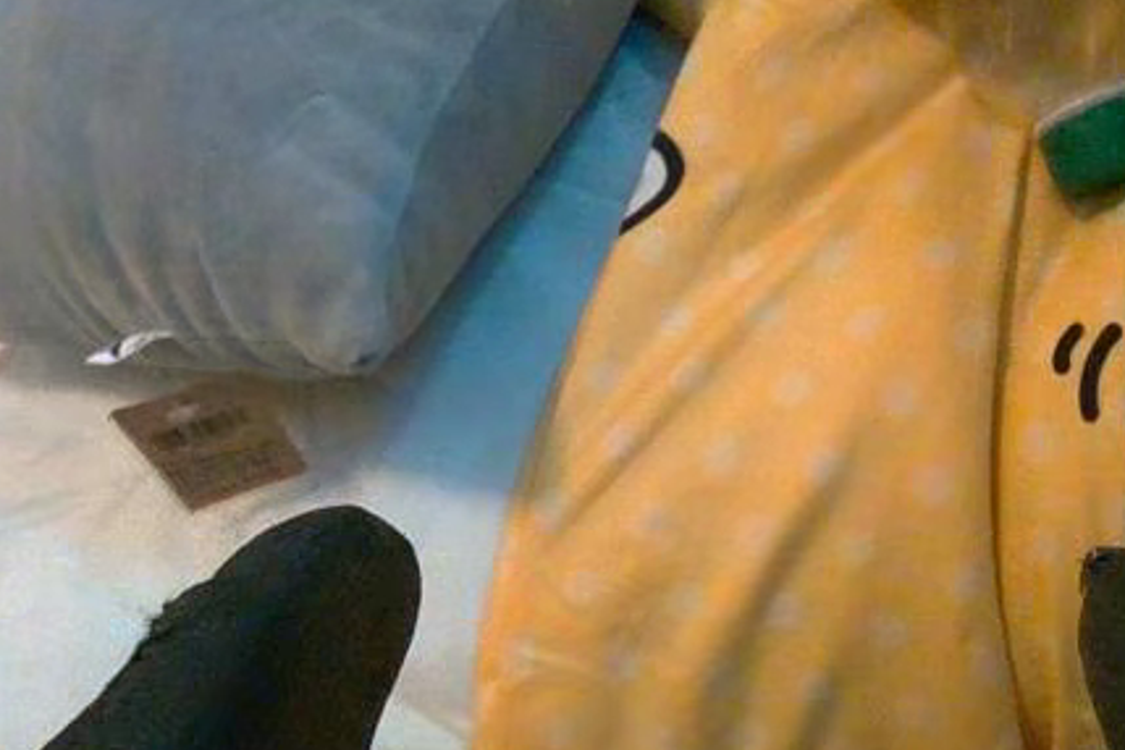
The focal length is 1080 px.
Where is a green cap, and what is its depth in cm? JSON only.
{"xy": [1100, 137], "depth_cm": 28.6}
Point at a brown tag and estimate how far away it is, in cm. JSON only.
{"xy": [205, 444], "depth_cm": 34.4}
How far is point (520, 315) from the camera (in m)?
0.363
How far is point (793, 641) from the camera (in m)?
0.293
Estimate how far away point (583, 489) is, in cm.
31.3
